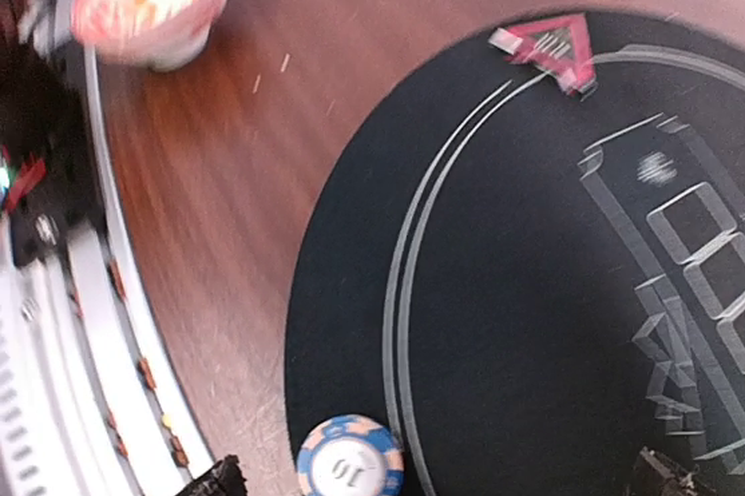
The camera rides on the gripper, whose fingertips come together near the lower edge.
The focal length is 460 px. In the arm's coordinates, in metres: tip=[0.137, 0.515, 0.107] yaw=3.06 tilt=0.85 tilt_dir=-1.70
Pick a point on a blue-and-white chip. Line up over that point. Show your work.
Blue-and-white chip: at (349, 459)
Going straight down, the gripper lands at: (431, 471)
Gap right in the image ≈ -0.032 m
Gap up in the image ≈ 0.005 m
Image right, in the arm's axes = (cos(yaw), sin(yaw)) = (cos(3.06), sin(3.06)) = (-0.997, 0.082)
Image up, in the arm's axes = (-sin(yaw), cos(yaw)) = (-0.082, -0.997)
Move = gap right · image right + gap up · image up = -0.032 · (-0.997, 0.082) + 0.005 · (-0.082, -0.997) = (0.031, -0.008) m
New position = tip + move = (0.137, 0.515) + (0.031, -0.008) = (0.168, 0.507) m
Distance to move = √(0.031² + (-0.008)²) = 0.032 m
Lined up to begin with (within 0.02 m)? 0.032 ≥ 0.02, so no
